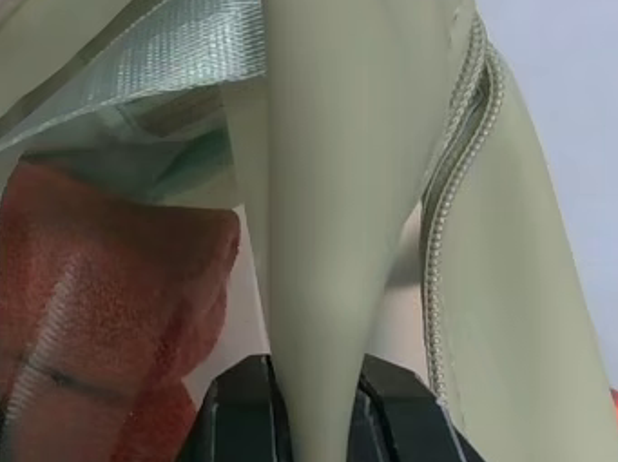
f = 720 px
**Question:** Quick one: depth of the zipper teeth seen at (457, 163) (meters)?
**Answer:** 0.118 meters from the camera.

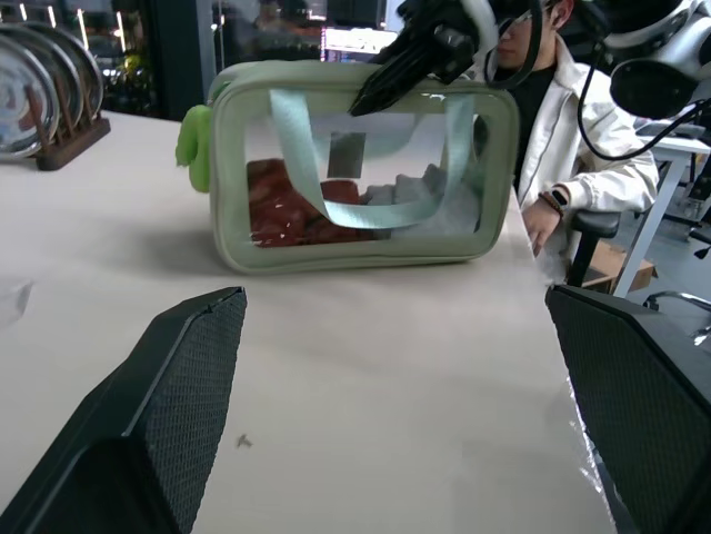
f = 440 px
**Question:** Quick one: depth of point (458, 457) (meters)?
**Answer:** 0.226 meters from the camera.

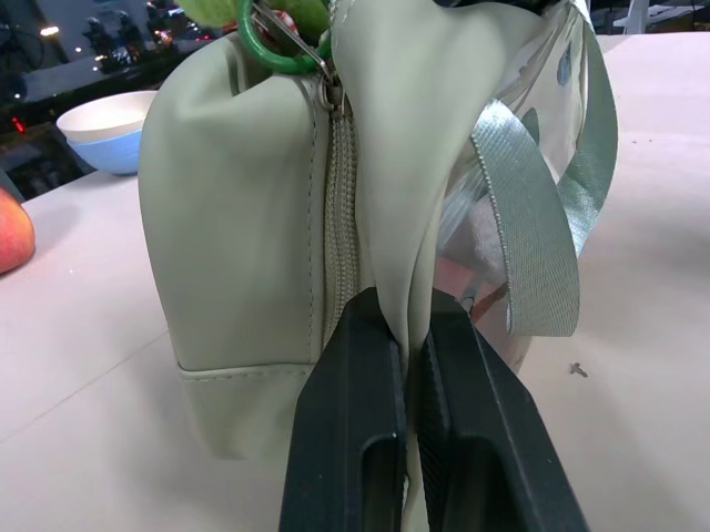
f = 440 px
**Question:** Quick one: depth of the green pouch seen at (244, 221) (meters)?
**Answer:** 0.106 meters from the camera.

